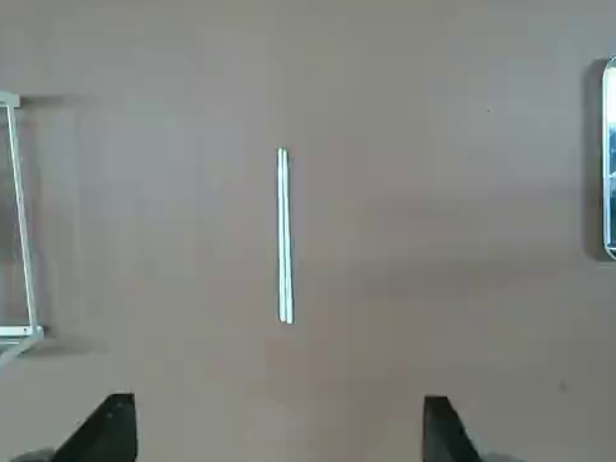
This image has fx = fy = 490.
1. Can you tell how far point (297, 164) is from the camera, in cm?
63.2cm
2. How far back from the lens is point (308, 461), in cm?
67.9cm
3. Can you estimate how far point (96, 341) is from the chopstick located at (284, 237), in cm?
29.1cm
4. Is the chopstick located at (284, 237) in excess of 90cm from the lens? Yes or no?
no
